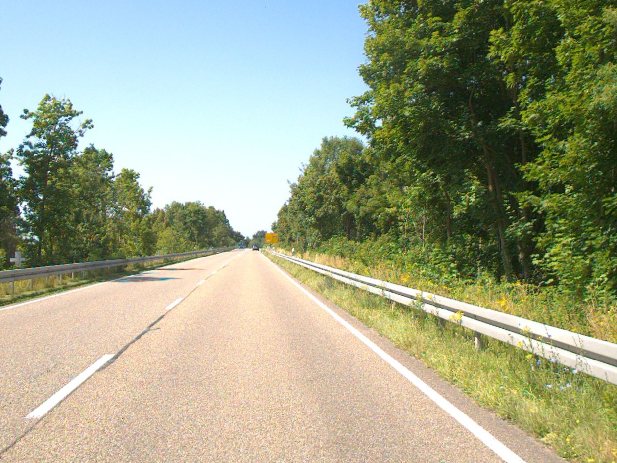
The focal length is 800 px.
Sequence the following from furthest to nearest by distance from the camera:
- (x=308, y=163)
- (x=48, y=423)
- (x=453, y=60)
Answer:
(x=308, y=163) > (x=453, y=60) > (x=48, y=423)

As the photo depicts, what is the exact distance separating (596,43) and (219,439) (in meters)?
12.6

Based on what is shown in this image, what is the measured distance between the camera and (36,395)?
313 inches

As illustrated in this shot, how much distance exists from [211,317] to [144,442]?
10623mm

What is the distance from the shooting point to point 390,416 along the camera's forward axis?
7287 mm

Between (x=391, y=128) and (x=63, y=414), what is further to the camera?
(x=391, y=128)

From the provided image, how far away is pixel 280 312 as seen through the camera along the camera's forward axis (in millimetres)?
18039

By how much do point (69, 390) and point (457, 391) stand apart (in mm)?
4087

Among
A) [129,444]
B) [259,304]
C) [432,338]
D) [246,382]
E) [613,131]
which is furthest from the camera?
[259,304]

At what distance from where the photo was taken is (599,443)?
18.9ft

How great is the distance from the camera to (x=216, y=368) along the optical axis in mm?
9903

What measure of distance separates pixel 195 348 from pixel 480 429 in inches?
234

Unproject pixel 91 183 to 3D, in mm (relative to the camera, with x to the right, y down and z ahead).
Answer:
(-18258, -3864, 66491)

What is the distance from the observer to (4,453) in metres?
5.70

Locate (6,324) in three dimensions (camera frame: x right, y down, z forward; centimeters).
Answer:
(-577, 169, 1496)

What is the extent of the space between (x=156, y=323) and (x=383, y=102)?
11.0 m

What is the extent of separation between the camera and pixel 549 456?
19.3 ft

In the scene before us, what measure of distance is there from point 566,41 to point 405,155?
35.9ft

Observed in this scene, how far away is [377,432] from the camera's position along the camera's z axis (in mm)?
6605

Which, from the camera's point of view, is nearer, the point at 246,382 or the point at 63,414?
the point at 63,414

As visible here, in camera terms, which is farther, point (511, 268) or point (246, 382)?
point (511, 268)

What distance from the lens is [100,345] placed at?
1192 centimetres

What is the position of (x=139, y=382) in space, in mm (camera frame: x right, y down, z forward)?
(-1863, 1585, 8700)
